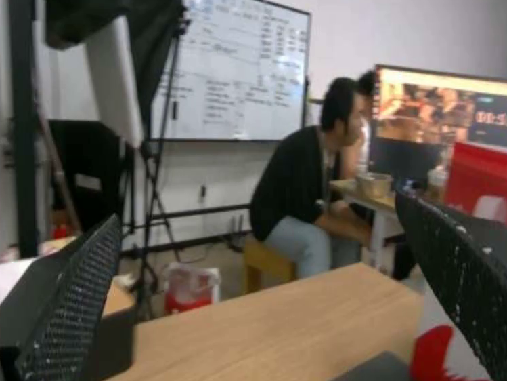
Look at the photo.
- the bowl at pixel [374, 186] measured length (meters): 0.143
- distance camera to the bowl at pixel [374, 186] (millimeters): 1488
